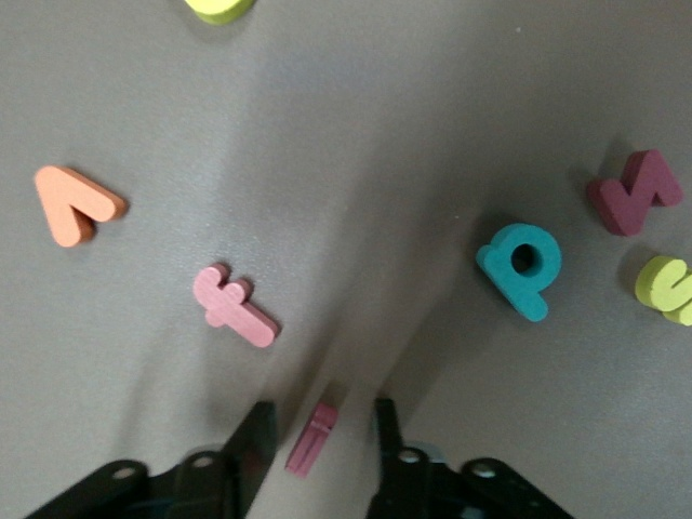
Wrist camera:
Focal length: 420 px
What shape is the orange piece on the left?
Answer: A V shape
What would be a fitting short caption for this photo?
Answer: Robot gripper above scattered toy letters
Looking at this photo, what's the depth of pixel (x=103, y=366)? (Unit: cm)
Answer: 14.8 cm
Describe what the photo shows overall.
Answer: Several colourful toy letters are scattered across a plain grey surface, seen from above. Two black gripper fingers reach in from the bottom edge, with a small pink piece lying between them. The pieces cast soft shadows on the surface.
